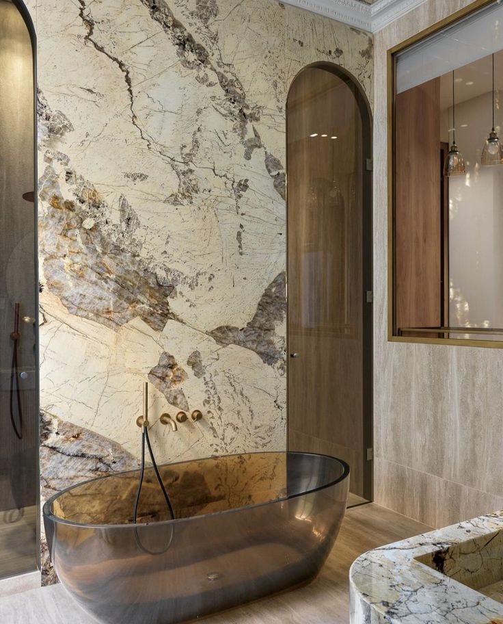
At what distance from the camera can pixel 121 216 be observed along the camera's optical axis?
2570 mm

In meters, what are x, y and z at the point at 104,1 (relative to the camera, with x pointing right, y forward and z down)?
(-0.69, 2.52, -1.45)

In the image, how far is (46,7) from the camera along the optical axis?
7.80ft

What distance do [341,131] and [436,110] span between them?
0.57 metres

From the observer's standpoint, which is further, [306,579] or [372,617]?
[306,579]

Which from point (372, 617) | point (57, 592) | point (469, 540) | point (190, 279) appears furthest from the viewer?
point (190, 279)

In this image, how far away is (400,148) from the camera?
3234 mm

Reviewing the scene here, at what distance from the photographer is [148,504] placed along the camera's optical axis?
246 cm

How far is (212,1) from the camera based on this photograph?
2795 millimetres

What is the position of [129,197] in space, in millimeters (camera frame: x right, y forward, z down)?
(-588, 2590, -552)

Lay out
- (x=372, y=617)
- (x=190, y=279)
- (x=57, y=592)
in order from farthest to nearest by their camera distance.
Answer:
(x=190, y=279) > (x=57, y=592) > (x=372, y=617)

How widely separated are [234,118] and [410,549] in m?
2.38

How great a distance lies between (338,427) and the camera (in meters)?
3.28

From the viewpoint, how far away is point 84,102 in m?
2.47

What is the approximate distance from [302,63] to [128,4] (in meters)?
1.05

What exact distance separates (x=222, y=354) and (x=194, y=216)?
0.73 meters

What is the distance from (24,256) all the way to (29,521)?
1201 mm

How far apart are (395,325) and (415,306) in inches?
7.1

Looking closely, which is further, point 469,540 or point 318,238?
point 318,238

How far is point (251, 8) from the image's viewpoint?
293cm

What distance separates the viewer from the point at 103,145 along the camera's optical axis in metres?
2.52

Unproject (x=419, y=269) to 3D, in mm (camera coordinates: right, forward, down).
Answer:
(982, 3131, -245)

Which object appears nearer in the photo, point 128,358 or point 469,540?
point 469,540
